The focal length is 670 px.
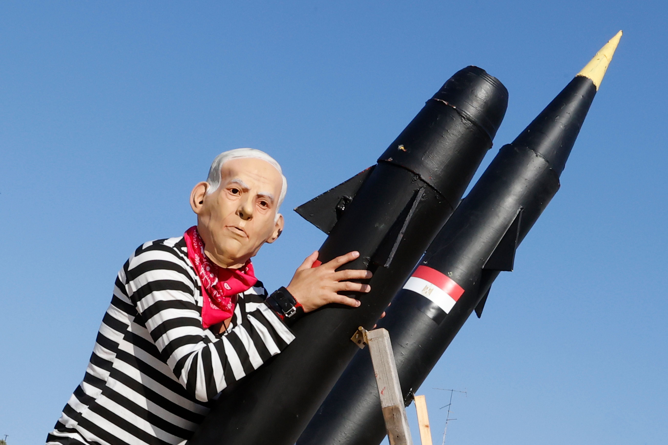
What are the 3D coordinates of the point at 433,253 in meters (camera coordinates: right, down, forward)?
(1.27, 0.40, 8.53)

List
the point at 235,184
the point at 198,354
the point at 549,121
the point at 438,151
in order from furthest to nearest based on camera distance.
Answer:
the point at 549,121 > the point at 438,151 > the point at 235,184 > the point at 198,354

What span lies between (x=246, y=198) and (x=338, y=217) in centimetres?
75

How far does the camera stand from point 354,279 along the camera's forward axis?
3395 mm

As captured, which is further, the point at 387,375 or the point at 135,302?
the point at 387,375

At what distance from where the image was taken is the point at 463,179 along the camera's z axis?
385 cm

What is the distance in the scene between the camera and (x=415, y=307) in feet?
26.9

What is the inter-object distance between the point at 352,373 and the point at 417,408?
1.28 metres

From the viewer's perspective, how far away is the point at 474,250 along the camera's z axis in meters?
8.39

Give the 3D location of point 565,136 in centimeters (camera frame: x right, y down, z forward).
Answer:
(317, -118, 912)

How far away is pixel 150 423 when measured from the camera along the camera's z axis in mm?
2826

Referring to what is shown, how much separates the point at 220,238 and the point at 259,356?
62cm

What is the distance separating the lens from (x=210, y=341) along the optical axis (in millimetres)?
2771

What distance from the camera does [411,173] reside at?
3701mm

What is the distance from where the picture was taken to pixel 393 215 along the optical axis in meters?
3.61

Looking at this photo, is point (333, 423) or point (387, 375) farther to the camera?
point (333, 423)

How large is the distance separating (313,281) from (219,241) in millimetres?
484

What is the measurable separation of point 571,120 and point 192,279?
25.2ft

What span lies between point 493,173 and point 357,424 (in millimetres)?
3772

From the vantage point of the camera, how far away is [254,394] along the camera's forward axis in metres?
3.24

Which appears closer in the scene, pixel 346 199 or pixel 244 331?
pixel 244 331

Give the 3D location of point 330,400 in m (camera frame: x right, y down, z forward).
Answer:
(-0.04, 2.05, 7.64)

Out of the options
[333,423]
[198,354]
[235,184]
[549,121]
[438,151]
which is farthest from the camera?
[549,121]
